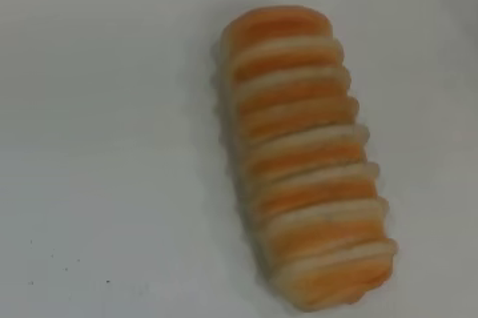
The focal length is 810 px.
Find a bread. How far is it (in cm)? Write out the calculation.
Position in the image: (316, 208)
Opposite edges: (264, 8), (341, 303)
Apparent span = √((341 − 264)² + (303 − 8)²) = 305 px
Actual span ≈ 12.1 cm
Distance = focal length × actual span / apparent span = 810 × 12.1 / 305 = 32.1 cm
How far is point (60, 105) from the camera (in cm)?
35.7
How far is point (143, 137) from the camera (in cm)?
36.0
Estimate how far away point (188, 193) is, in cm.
35.6
